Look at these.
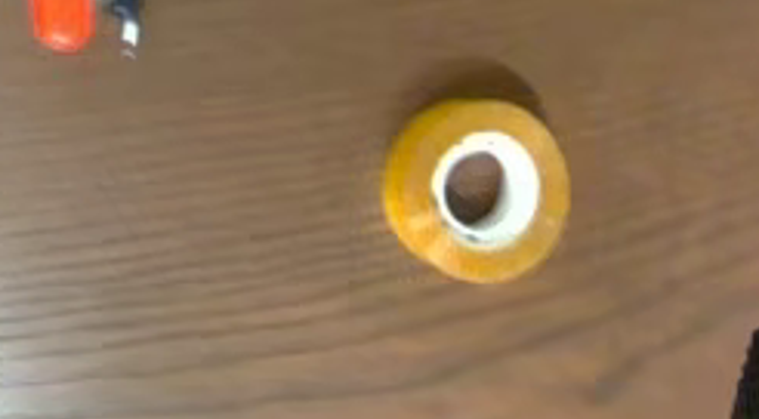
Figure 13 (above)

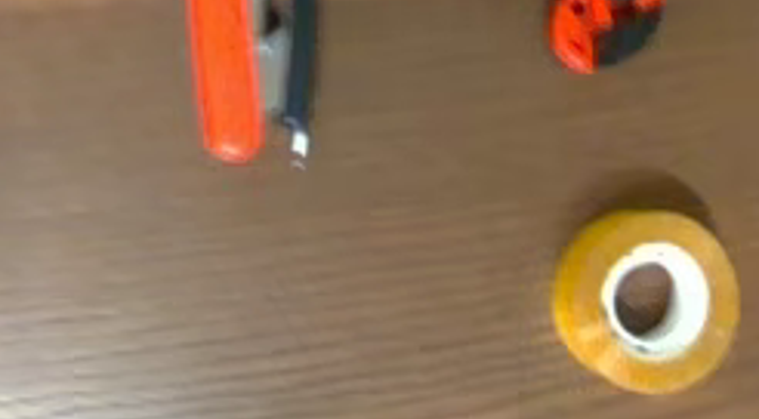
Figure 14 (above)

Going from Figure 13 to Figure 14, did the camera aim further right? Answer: no
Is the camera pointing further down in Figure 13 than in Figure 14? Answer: yes
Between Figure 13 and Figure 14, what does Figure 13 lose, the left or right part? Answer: left
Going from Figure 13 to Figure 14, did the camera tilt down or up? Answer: up
